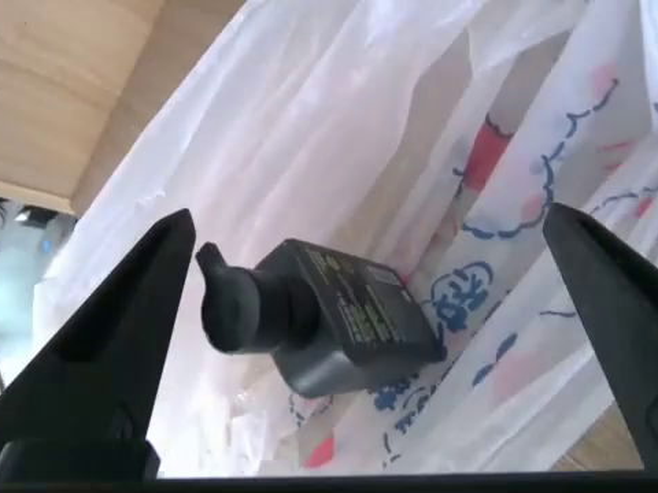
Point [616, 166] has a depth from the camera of 209 mm.
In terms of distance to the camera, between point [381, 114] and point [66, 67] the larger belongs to point [66, 67].
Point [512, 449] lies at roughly 205 mm from the camera.
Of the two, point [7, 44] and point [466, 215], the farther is point [7, 44].
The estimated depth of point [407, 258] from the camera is 248 mm.
